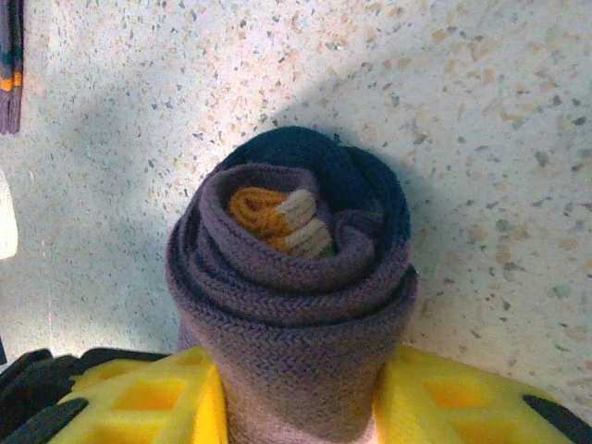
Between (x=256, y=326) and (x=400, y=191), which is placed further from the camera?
(x=400, y=191)

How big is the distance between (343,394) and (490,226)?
0.163ft

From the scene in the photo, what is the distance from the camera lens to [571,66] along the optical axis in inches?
2.69

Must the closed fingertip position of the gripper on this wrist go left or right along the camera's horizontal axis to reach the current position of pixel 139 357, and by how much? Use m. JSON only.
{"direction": "left", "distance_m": 0.069}

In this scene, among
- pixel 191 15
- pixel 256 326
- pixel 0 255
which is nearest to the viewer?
pixel 256 326

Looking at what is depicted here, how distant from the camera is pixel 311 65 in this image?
0.105 meters

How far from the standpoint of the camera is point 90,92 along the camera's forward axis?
0.200 meters

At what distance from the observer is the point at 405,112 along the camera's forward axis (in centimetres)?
9.0

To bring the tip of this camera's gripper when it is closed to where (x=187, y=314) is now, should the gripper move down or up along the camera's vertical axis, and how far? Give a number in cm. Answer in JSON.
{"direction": "up", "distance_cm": 1.8}

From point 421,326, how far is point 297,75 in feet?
0.264

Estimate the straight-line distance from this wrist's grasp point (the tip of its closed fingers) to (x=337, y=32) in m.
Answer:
0.088

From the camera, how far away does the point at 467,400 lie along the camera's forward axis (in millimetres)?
70

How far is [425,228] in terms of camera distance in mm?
92

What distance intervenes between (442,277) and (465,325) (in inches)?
0.51

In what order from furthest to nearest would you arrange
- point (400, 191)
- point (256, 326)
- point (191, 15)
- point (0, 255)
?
point (0, 255)
point (191, 15)
point (400, 191)
point (256, 326)

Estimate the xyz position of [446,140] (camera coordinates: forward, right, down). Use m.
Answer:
(0.085, 0.035, -0.020)

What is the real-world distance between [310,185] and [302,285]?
2.9cm

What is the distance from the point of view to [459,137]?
83 mm

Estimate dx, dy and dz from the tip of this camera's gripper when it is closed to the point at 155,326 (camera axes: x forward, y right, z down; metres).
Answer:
(0.105, -0.079, 0.021)

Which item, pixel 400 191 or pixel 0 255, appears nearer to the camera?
pixel 400 191

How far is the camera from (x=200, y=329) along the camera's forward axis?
6.8cm

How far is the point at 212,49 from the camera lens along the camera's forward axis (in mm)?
130

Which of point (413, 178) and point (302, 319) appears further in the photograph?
point (413, 178)

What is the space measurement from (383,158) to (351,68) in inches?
1.02

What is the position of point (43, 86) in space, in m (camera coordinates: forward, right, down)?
(0.243, -0.172, -0.094)

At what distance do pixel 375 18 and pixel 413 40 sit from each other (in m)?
0.012

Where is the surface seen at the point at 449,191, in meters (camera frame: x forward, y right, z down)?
(0.087, 0.036, -0.008)
